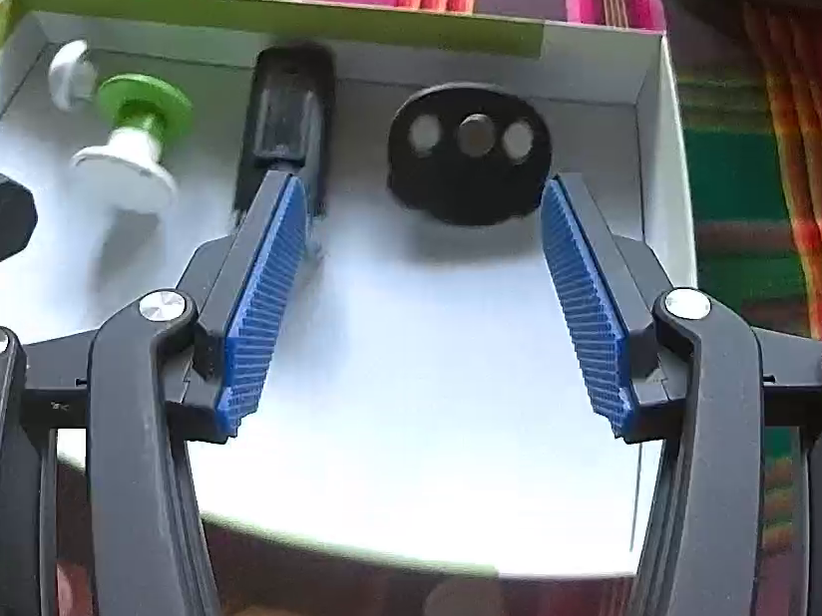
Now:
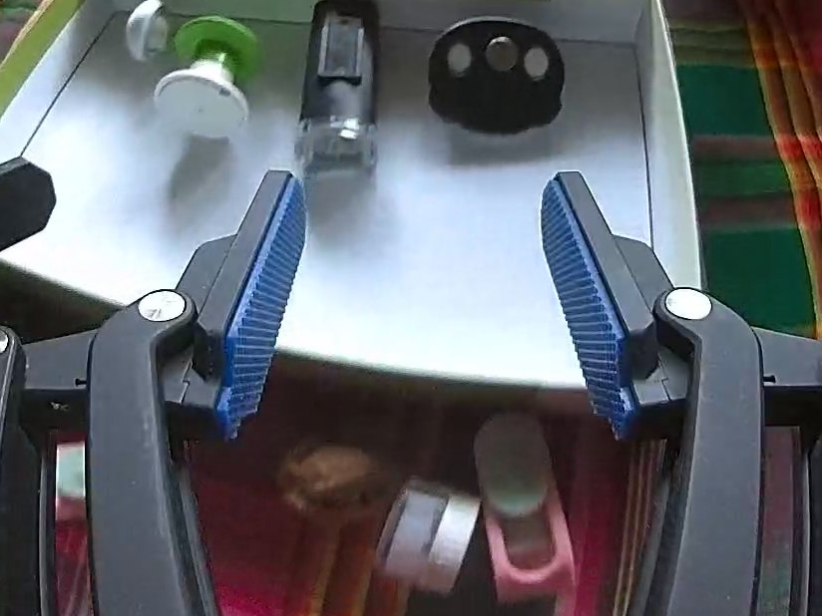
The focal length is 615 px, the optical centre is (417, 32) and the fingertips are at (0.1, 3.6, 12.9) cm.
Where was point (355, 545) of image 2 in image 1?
out of view
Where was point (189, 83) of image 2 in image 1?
[105, 162]
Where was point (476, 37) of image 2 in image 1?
[446, 110]
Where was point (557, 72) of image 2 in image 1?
[542, 151]
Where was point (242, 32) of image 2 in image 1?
[171, 93]
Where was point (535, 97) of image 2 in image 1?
[515, 180]
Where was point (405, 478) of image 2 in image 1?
out of view
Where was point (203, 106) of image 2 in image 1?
[123, 185]
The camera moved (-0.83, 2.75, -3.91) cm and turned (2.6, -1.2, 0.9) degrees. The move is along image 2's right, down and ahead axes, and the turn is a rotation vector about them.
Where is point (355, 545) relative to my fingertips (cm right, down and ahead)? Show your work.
Same point in image 1: out of view, so can't triangulate
Depth ≈ 11.5 cm
Right of the camera ≈ -1.6 cm
Down from the camera ≈ 13.1 cm
From the fingertips = (right, down, depth) − fingertips = (-1.6, 13.1, 11.5) − (0.1, 3.6, 12.9) = (-1.7, 9.5, -1.4) cm
Between the fingers? no
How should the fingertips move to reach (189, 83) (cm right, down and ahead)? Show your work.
Same point in image 1: (105, 162)
Lens distortion: too large to triangulate
Depth ≈ 19.4 cm
Right of the camera ≈ -7.6 cm
Down from the camera ≈ 1.7 cm
From the fingertips = (right, down, depth) − fingertips = (-7.6, 1.7, 19.4) − (0.1, 3.6, 12.9) = (-7.7, -1.9, 6.5) cm
Between the fingers? no
